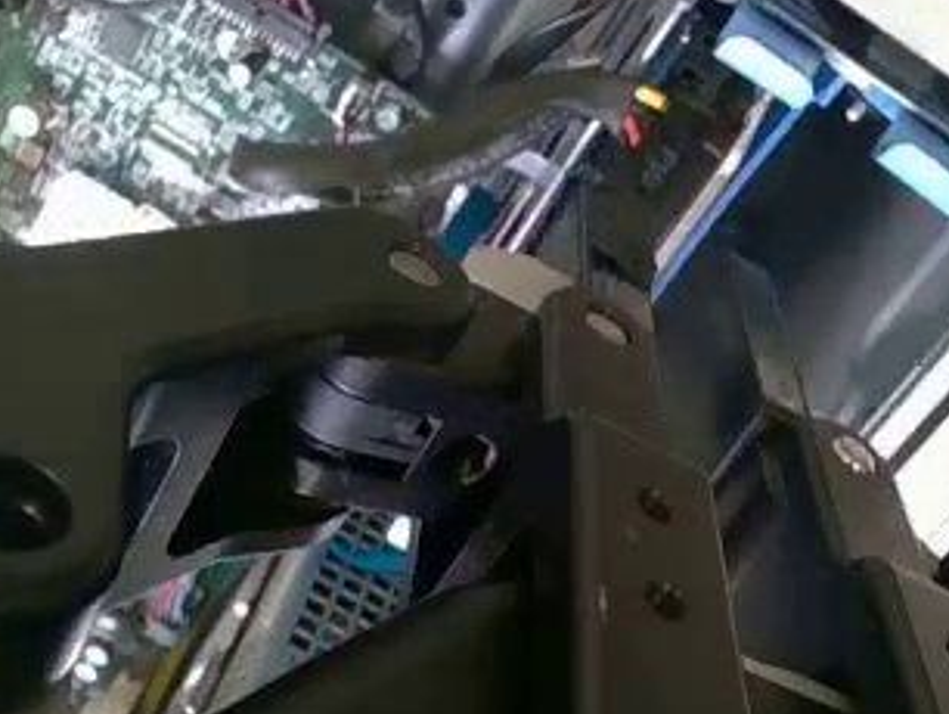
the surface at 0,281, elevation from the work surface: 11 inches
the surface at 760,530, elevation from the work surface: 10 inches
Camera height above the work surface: 14 inches
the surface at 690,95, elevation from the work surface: 6 inches
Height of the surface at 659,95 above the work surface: 6 inches
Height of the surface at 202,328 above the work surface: 11 inches
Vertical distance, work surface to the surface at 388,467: 10 inches
